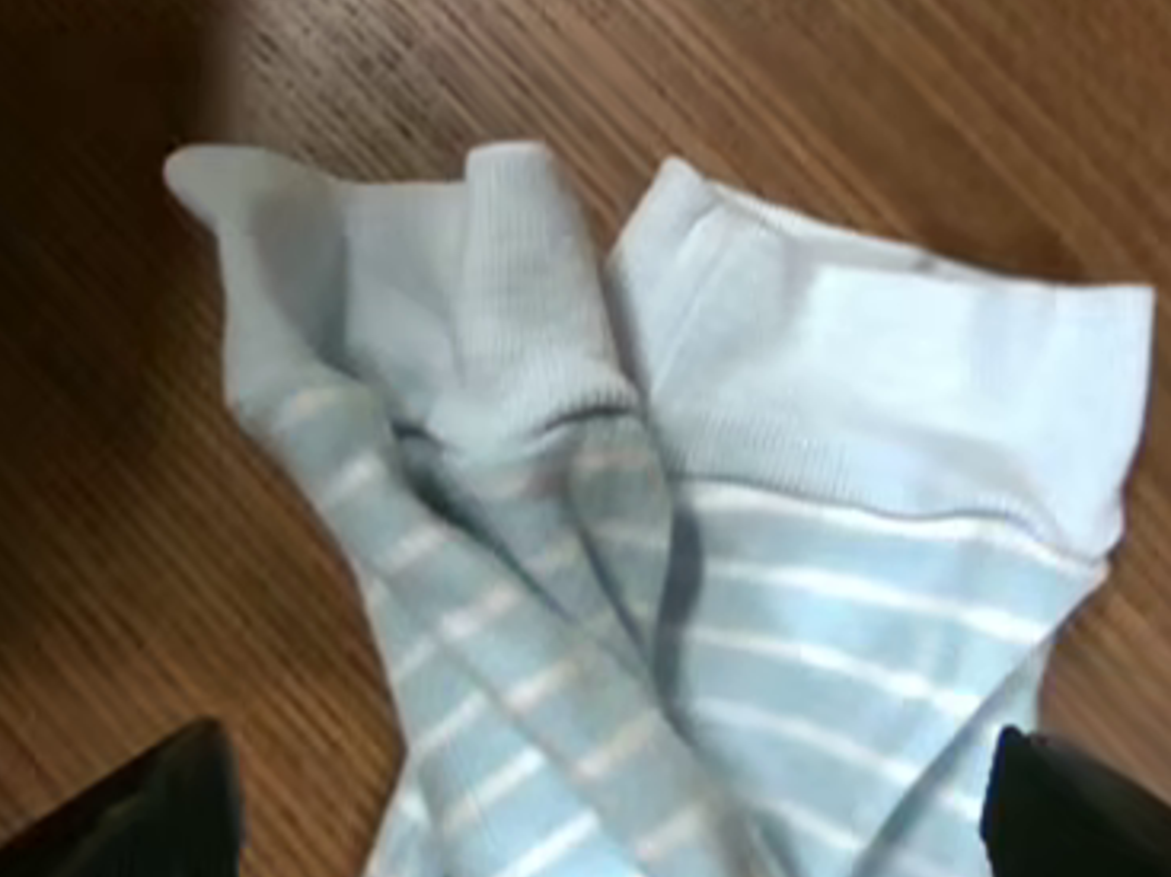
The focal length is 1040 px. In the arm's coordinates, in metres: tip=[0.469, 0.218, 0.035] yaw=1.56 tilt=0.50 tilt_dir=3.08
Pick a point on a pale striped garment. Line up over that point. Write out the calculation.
Pale striped garment: pixel (706, 476)
Where the gripper would land: (630, 708)
Gap right in the image ≈ 0.011 m
Gap up in the image ≈ 0.027 m
Image right, in the arm's axes = (cos(yaw), sin(yaw)) = (cos(1.56), sin(1.56)) = (0.011, 1.000)
Image up, in the arm's axes = (-sin(yaw), cos(yaw)) = (-1.000, 0.011)
Move = gap right × image right + gap up × image up = 0.011 × (0.011, 1.000) + 0.027 × (-1.000, 0.011) = (-0.027, 0.011) m
Goal = tip + move = (0.469, 0.218) + (-0.027, 0.011) = (0.442, 0.229) m
Length of the move = √((-0.027)² + 0.011²) = 0.029 m
Lined up before the move (within 0.02 m)? 0.029 ≥ 0.02, so no
